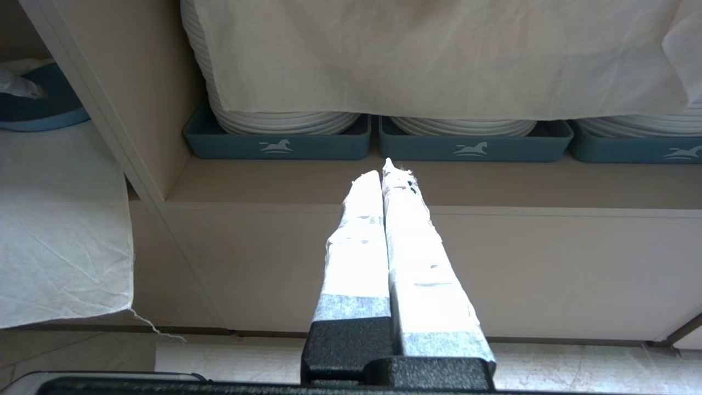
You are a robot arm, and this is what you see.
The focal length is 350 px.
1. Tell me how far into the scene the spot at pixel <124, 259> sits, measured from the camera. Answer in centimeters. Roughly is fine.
43 centimeters
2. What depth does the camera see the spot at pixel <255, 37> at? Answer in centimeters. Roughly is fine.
37 centimeters
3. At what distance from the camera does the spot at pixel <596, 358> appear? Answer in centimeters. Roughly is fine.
60 centimeters
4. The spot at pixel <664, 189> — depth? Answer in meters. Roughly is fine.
0.42 meters
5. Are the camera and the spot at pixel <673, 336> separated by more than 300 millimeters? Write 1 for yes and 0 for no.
1
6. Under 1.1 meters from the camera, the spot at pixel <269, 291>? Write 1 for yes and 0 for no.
1
